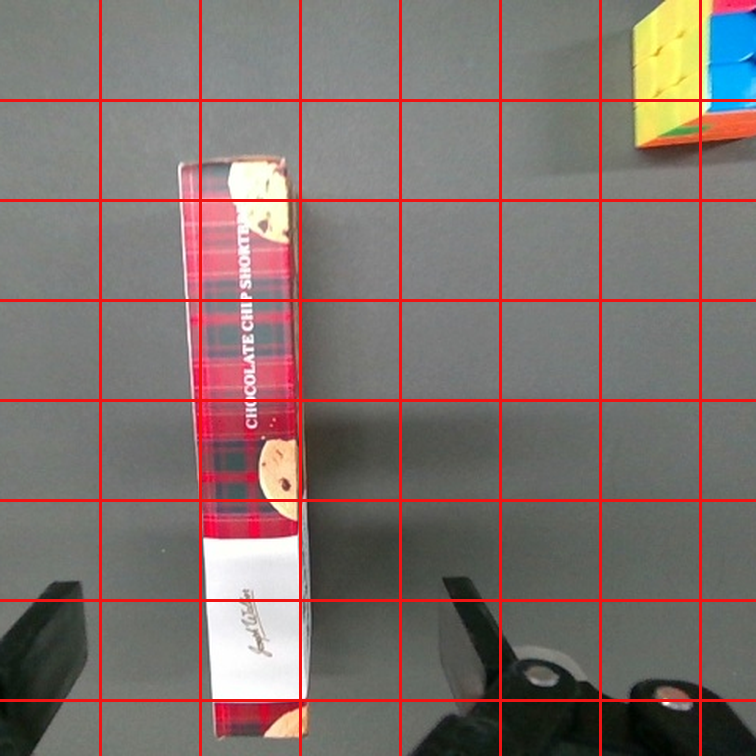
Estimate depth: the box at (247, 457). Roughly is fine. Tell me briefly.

0.23 metres.

